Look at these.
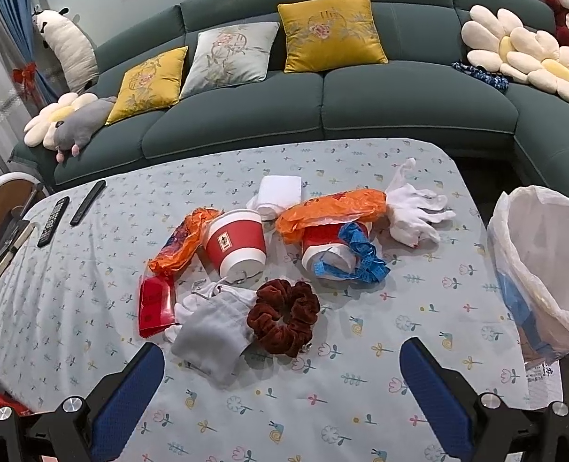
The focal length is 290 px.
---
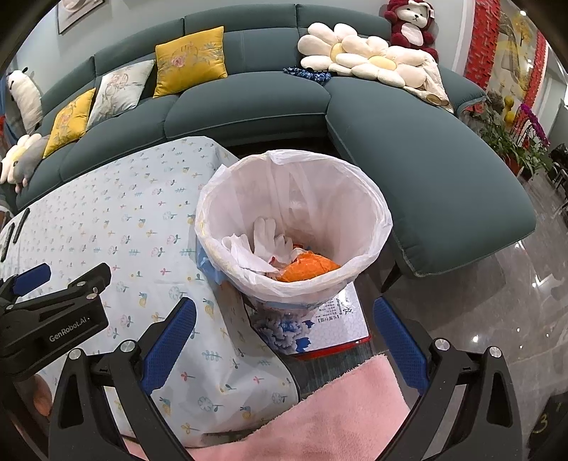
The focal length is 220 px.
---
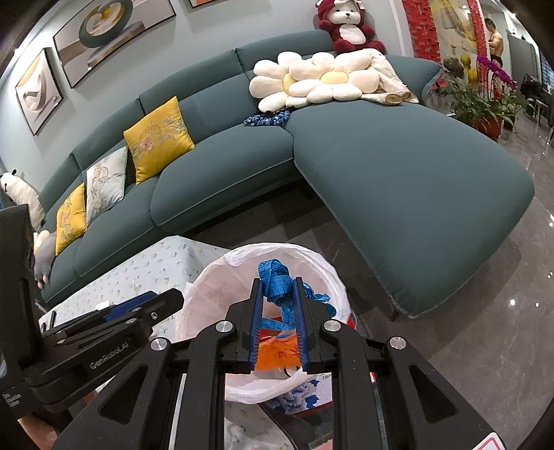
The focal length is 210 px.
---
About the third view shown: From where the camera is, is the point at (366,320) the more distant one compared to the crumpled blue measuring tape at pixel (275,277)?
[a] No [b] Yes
b
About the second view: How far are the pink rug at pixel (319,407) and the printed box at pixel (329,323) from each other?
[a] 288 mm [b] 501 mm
a
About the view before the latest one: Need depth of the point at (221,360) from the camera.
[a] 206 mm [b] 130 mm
a
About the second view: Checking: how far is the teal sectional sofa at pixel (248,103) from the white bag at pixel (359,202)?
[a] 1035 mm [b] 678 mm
b
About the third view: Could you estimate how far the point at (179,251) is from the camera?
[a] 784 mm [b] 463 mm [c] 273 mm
b
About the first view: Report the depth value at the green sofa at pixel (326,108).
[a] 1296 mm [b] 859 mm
b
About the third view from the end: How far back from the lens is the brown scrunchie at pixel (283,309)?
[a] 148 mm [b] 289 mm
b
